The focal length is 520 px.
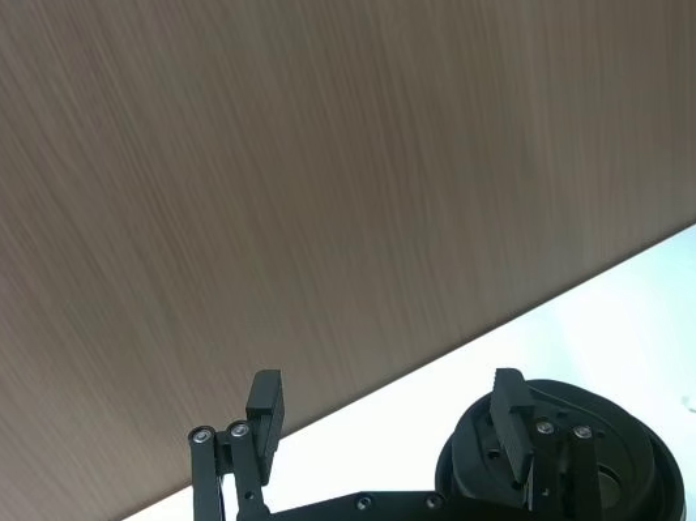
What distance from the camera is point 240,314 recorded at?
37.0cm

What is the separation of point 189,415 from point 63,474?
0.292ft

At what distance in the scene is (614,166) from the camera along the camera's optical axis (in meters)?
0.468

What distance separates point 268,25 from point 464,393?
0.295 metres

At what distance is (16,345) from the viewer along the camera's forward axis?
0.320 metres

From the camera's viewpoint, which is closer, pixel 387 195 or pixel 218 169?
pixel 218 169

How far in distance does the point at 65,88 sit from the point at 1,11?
1.71 inches

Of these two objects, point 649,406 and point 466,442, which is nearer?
point 466,442

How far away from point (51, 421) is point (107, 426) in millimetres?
34

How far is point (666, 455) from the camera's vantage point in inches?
6.93

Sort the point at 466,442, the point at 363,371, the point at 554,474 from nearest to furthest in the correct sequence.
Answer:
the point at 554,474
the point at 466,442
the point at 363,371

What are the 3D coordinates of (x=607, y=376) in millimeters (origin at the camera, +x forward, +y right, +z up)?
(365, 191, -85)

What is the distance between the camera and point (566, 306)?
46.0cm

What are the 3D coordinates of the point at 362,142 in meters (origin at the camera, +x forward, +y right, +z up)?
(0.370, 0.011, 0.083)

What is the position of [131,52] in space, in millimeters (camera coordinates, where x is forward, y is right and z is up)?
(304, -124, 119)

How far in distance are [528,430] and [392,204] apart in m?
0.263

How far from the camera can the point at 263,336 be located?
1.250 feet

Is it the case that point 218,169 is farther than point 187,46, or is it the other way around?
point 218,169

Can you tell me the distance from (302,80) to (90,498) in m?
0.325

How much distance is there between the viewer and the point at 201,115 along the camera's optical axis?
0.326 meters

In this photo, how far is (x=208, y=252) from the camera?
1.147 feet

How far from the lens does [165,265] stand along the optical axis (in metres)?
0.342

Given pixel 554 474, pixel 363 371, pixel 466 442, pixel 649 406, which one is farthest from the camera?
pixel 363 371
